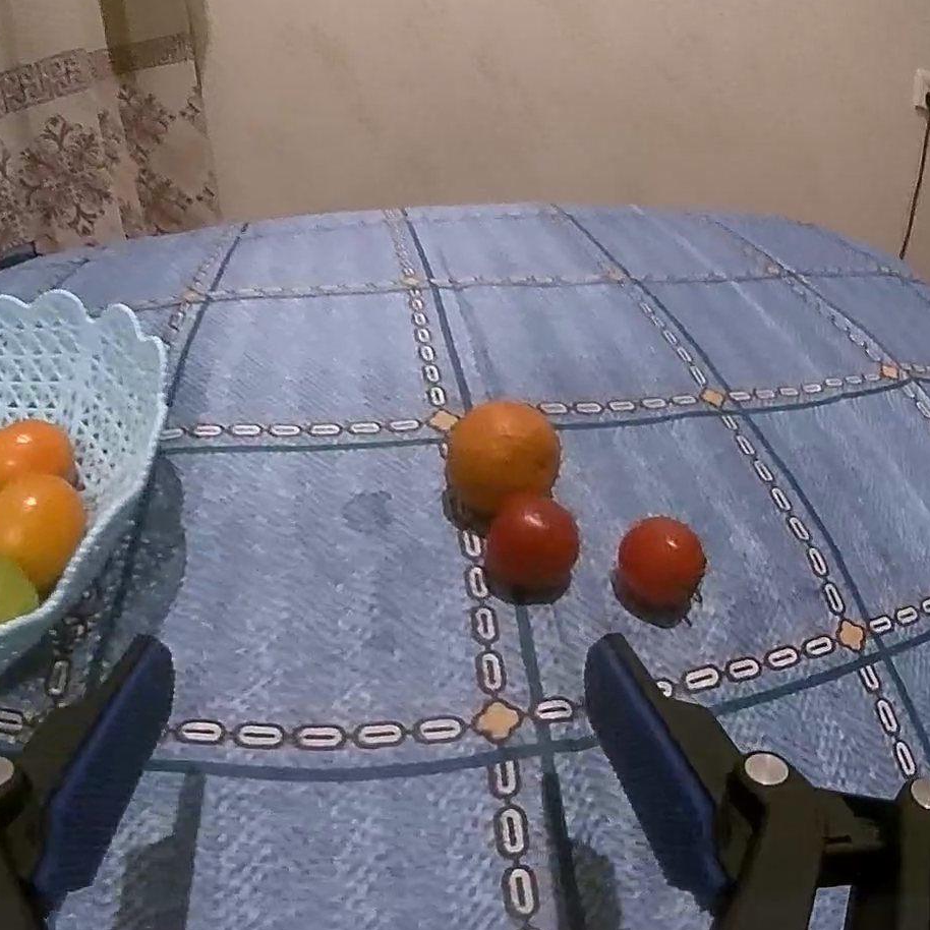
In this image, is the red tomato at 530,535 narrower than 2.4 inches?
yes

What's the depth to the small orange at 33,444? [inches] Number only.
7.9

